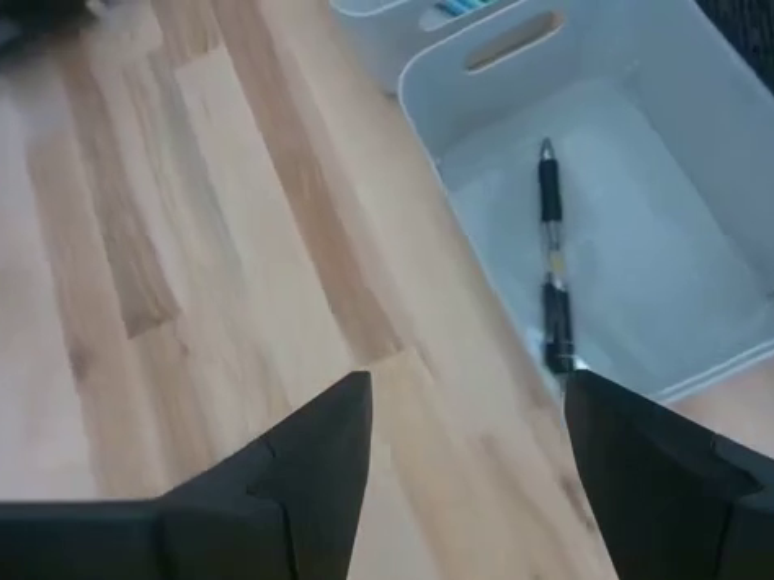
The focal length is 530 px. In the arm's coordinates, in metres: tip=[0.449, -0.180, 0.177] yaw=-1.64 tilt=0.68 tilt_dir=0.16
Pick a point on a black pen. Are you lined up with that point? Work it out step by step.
Black pen: pixel (559, 350)
Where the gripper would land if lowered straight down: (499, 431)
Offset right in the image ≈ 0.033 m
Offset up in the image ≈ 0.041 m
Image right, in the arm's axes = (cos(yaw), sin(yaw)) = (cos(-1.64), sin(-1.64)) = (-0.069, -0.998)
Image up, in the arm's axes = (-sin(yaw), cos(yaw)) = (0.998, -0.069)
Move = offset right × image right + offset up × image up = 0.033 × (-0.069, -0.998) + 0.041 × (0.998, -0.069) = (0.039, -0.036) m
New position = tip + move = (0.449, -0.180) + (0.039, -0.036) = (0.488, -0.216) m
Distance to move = √(0.039² + (-0.036)²) = 0.053 m
Lined up (within 0.02 m)? 0.053 ≥ 0.02, so no
